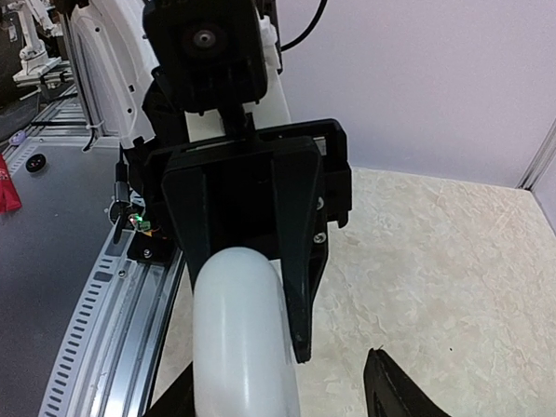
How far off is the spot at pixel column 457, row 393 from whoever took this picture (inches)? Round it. The spot at pixel column 457, row 393 appears at a camera distance of 12 inches.
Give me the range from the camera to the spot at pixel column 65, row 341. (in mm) The distance from the camera to the spot at pixel column 65, row 341 is 321 millimetres.
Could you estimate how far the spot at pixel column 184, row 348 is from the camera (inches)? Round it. The depth of the spot at pixel column 184, row 348 is 13 inches.
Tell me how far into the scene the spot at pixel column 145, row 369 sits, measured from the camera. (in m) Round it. In this image, the depth of the spot at pixel column 145, row 369 is roughly 0.31 metres.
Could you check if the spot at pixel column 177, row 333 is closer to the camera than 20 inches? Yes.
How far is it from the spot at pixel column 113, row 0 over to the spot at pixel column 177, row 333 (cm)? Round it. The distance from the spot at pixel column 113, row 0 to the spot at pixel column 177, row 333 is 37 centimetres.
